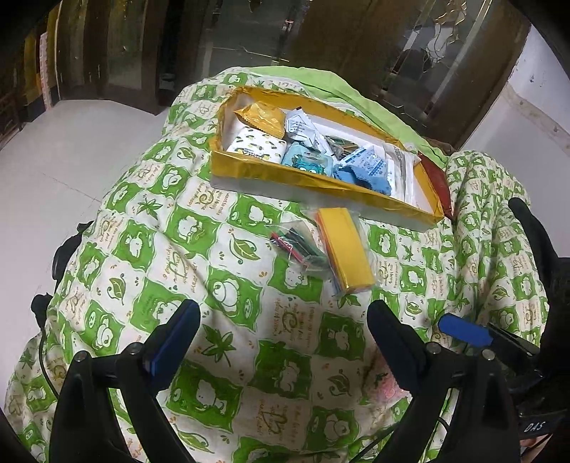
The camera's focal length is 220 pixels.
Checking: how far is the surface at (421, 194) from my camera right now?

27.7 cm

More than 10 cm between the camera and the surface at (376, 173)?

yes

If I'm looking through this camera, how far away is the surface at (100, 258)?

13.9 cm

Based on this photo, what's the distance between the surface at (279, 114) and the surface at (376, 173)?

14.3 cm

